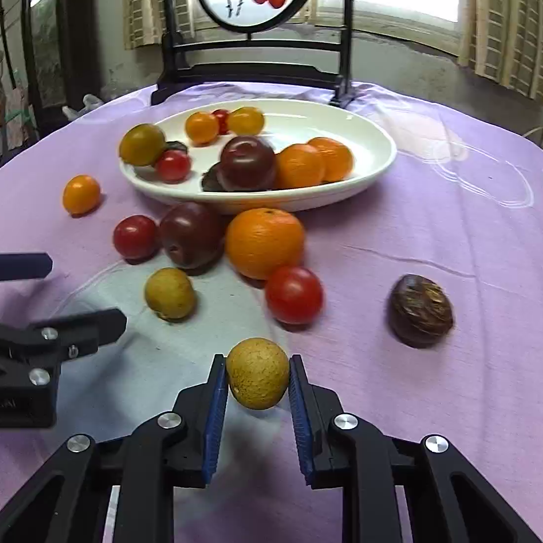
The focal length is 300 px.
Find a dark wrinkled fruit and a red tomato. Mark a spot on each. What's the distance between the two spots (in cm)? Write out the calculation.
Dark wrinkled fruit: at (419, 308), depth ~ 14.0 cm
Red tomato: at (293, 290), depth ~ 14.6 cm
Offset across the image ~ 6.6 cm
Depth offset = 14.6 - 14.0 = 0.6 cm
Total distance = sqrt(offset across the image**2 + depth offset**2) = sqrt(6.6**2 + 0.6**2) = 6.6 cm
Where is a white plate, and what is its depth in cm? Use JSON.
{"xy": [290, 121], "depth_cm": 32.5}
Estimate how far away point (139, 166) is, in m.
0.245
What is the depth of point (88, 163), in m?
0.311
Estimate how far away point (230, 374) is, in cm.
11.1
